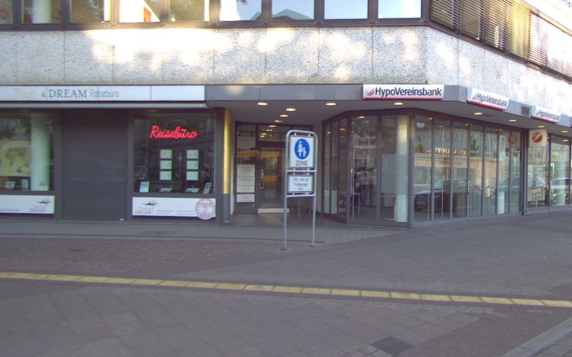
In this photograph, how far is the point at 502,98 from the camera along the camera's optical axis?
10.3 metres

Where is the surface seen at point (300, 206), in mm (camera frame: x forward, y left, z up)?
(14750, -500, -944)

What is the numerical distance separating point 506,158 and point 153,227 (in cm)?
1131

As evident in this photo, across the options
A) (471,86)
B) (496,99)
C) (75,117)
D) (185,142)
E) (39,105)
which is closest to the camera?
(471,86)

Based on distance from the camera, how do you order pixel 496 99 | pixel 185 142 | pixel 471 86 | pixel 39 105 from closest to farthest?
pixel 471 86 → pixel 496 99 → pixel 39 105 → pixel 185 142

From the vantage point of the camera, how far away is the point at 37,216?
12333 mm

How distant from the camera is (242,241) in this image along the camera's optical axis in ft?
28.2

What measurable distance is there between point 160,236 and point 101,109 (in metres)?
4.72

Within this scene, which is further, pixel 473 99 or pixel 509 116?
pixel 509 116

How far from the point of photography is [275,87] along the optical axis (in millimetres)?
10105

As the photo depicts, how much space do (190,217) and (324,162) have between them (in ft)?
15.3

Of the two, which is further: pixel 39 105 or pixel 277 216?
pixel 277 216

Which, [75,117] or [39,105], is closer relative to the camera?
[39,105]

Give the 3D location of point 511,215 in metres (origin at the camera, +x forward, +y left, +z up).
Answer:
(13.77, -7.52, -1.19)

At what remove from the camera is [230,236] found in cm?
929

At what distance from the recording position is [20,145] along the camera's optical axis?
13.0 metres

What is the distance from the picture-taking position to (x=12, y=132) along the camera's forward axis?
46.0 ft

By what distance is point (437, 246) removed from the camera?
8.28 metres

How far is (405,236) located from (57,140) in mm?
9604

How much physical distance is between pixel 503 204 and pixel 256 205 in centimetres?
839

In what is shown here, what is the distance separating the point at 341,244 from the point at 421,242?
164cm

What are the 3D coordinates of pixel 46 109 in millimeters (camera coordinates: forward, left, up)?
(12244, 6533, 1813)

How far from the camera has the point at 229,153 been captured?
13.8m
